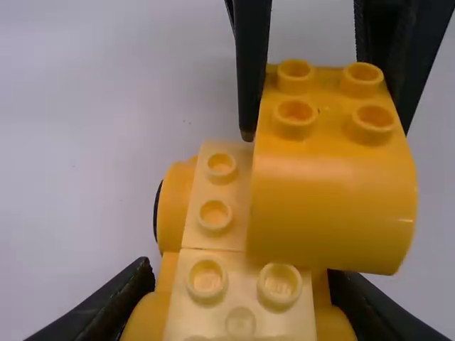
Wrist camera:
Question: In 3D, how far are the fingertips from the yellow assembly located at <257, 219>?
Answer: 4.4 cm

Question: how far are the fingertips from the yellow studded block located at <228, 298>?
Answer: 3.7 cm

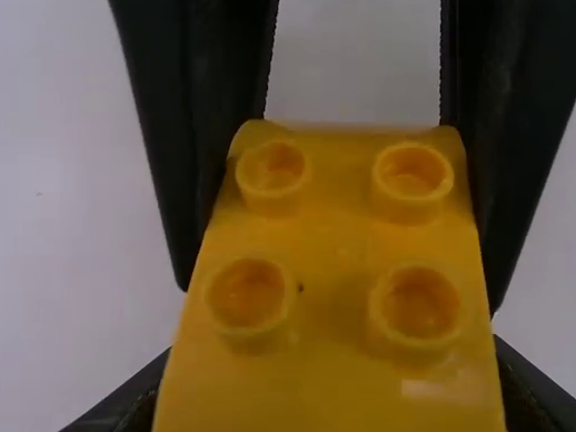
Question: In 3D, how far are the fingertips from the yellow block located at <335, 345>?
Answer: 4.9 cm

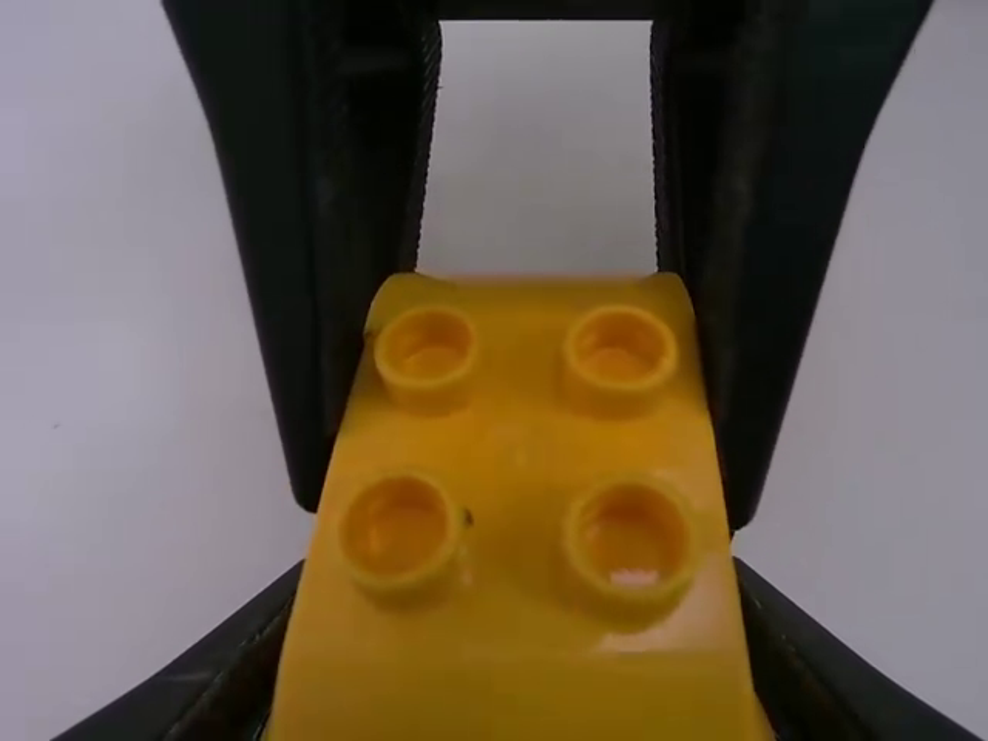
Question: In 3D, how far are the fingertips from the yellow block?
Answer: 4.5 cm

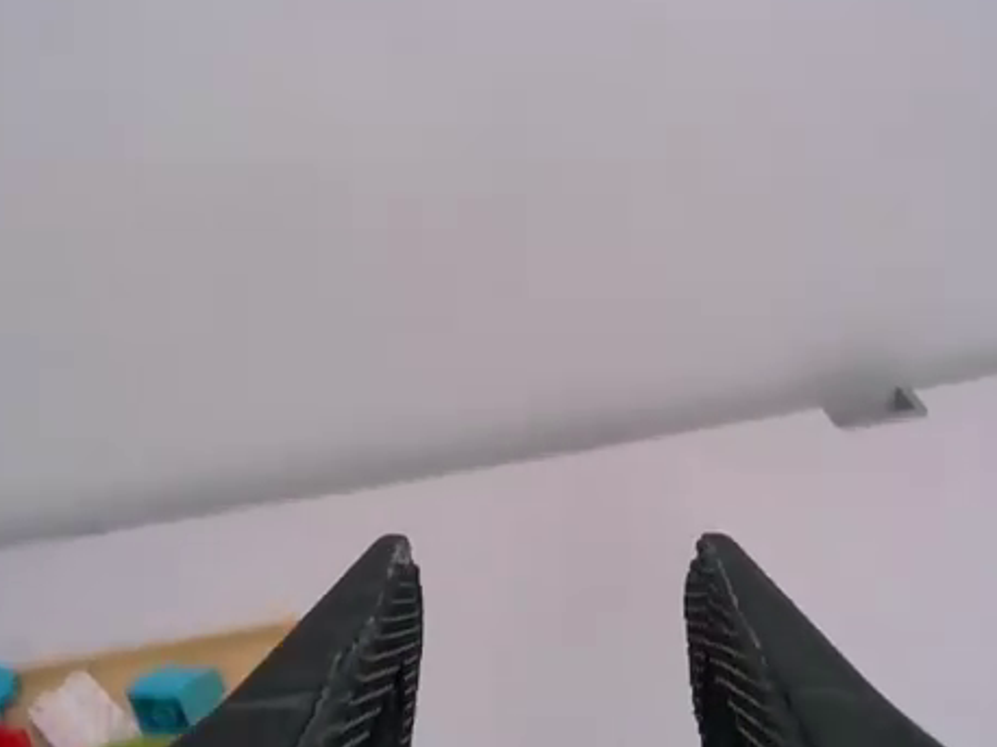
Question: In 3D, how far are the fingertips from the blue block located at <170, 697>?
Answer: 41.4 cm

